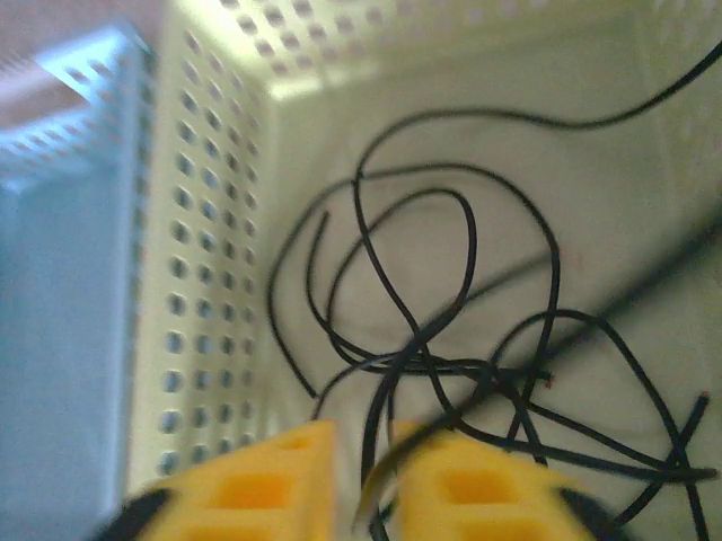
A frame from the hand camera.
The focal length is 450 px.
pixel <9, 158> camera depth: 29 cm
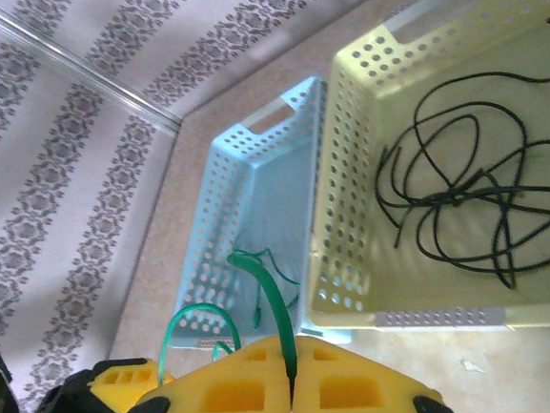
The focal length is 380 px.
pixel <335, 182> camera depth: 35 cm
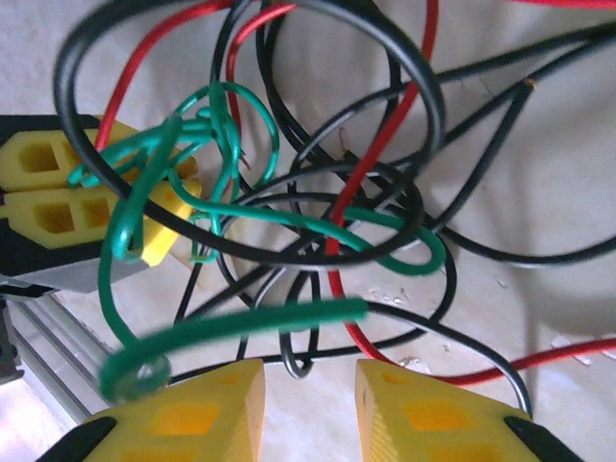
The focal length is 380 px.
pixel <127, 268> camera depth: 14 cm
